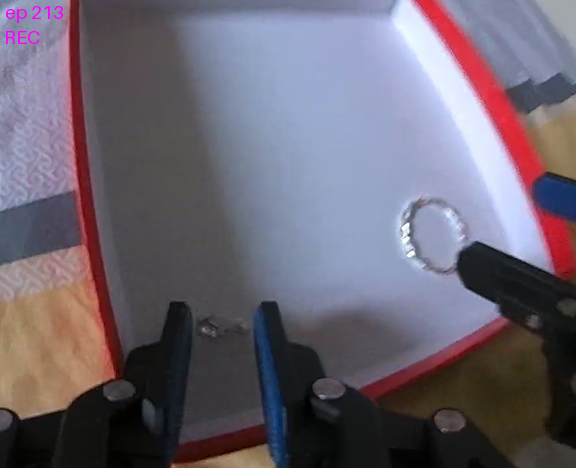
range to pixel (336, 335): 15 cm.
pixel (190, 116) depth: 17 cm.
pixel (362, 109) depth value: 20 cm.
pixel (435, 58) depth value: 22 cm.
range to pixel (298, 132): 18 cm.
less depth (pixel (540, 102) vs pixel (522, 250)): Pixel (522, 250).
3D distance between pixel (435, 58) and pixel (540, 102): 12 cm.
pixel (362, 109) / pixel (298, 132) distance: 4 cm.
